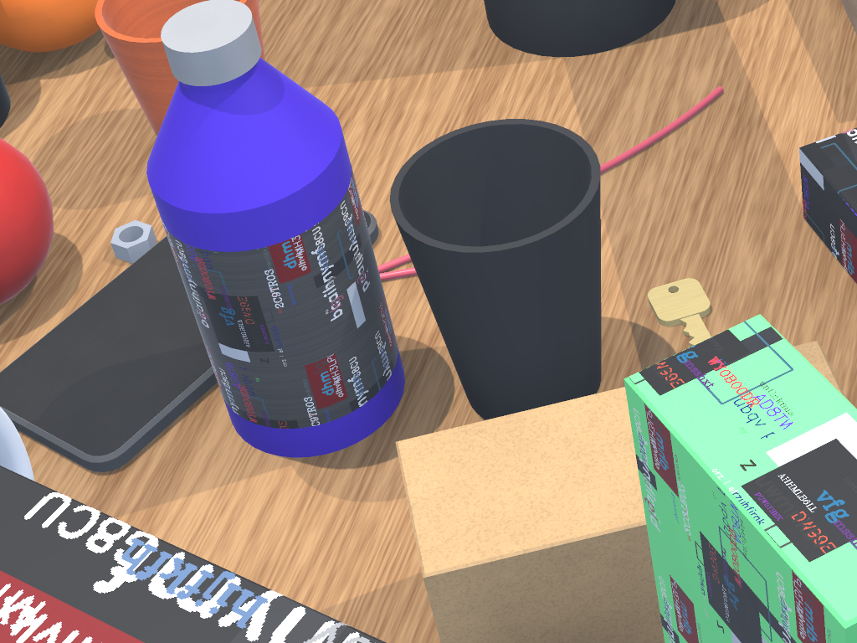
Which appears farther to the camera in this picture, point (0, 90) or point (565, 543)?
point (0, 90)

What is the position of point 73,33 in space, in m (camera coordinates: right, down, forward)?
(-0.168, -0.136, 0.917)

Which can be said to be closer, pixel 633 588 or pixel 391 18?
pixel 633 588

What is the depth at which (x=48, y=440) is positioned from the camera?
0.72m

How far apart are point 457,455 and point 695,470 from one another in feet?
0.58

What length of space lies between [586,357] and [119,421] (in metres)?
0.18

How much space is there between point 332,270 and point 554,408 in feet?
0.32

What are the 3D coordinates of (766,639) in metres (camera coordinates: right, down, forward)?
(0.076, 0.072, 0.438)

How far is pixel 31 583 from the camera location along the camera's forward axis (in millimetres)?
375

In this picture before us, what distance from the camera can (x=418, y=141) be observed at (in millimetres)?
835

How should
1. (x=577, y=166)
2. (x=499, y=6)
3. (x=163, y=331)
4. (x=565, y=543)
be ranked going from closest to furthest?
1. (x=565, y=543)
2. (x=577, y=166)
3. (x=163, y=331)
4. (x=499, y=6)

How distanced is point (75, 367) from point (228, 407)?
0.08 metres

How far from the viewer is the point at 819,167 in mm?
717

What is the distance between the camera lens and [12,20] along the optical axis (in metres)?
0.90

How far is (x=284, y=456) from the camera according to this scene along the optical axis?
2.315ft

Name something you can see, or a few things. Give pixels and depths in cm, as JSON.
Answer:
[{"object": "key", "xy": [682, 307], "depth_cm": 72.3}, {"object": "bottle", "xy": [271, 242], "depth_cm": 63.8}]

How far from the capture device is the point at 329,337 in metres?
0.67

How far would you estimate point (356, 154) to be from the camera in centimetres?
83.6
